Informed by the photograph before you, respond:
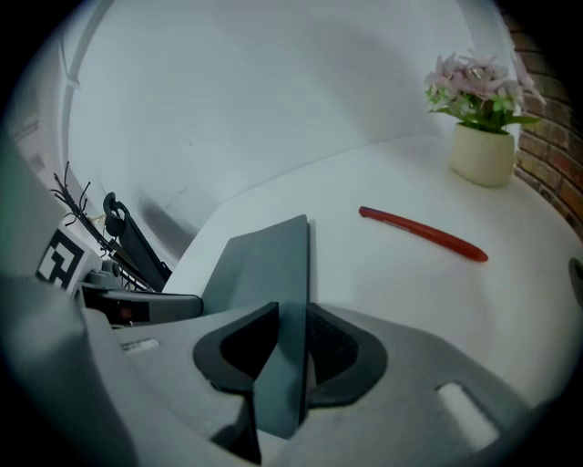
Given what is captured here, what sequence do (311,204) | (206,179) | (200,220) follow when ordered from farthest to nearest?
(200,220) → (206,179) → (311,204)

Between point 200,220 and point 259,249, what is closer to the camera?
point 259,249

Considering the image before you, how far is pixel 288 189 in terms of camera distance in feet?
1.085

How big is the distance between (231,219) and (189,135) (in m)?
0.367

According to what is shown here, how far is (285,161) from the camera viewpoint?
1.367 ft

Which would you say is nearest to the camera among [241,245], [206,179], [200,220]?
[241,245]

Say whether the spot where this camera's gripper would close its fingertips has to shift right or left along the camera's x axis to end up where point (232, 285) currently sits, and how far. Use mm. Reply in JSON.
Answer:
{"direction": "left", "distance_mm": 67}

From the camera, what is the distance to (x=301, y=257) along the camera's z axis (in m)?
0.145

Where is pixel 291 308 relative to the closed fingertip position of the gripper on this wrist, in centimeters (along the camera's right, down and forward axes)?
(0.6, 1.8, 1.3)

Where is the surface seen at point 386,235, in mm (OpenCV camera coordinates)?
(101, 2, 131)

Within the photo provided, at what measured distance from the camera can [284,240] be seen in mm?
168

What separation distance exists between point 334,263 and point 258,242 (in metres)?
0.109

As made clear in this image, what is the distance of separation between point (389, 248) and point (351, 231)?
49 mm

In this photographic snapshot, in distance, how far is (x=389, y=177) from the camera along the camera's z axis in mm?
199

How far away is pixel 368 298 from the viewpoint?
9.9 cm

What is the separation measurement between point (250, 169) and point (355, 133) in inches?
14.13

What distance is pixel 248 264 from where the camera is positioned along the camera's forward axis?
0.171 meters

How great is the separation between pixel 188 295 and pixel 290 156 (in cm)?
43.5

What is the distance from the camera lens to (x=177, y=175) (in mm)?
466

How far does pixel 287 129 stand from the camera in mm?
349

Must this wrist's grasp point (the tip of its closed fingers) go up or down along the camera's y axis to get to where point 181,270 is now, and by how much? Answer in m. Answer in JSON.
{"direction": "down", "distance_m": 0.039}

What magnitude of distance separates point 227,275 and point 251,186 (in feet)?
1.285

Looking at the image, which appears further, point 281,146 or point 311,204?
point 281,146

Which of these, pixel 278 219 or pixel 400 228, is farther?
pixel 278 219

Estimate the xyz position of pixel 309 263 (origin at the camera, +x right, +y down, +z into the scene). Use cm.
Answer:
(1.8, 3.2, 14.5)

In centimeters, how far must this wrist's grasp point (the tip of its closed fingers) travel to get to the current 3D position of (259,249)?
8.9

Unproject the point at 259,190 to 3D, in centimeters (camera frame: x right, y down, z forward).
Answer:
(-10.9, -14.3, 43.6)
